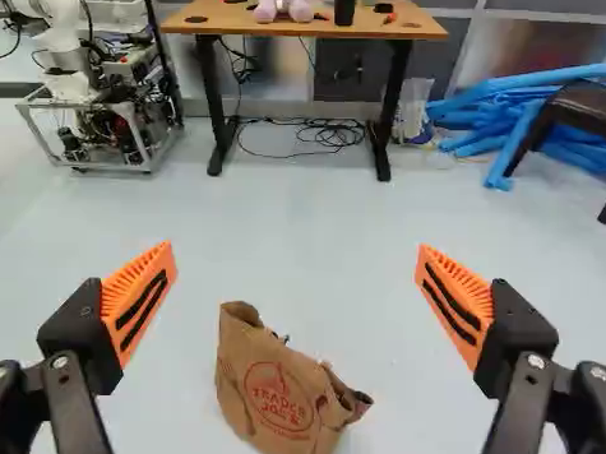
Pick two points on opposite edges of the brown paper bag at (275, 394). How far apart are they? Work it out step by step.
Real size ≈ 32.7 cm
Endpoints: (217, 349), (337, 442)
Size in pixels = sqrt((337 - 217)^2 + (442 - 349)^2) = 152 px
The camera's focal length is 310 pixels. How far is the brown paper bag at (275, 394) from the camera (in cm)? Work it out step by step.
Distance = focal length * real size / size in pixels = 310 * 32.7 / 152 = 66.7 cm
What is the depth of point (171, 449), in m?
0.779
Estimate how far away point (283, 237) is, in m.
1.284
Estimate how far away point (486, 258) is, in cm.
120.2
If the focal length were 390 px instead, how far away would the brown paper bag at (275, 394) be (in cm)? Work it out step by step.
Distance = focal length * real size / size in pixels = 390 * 32.7 / 152 = 83.9 cm
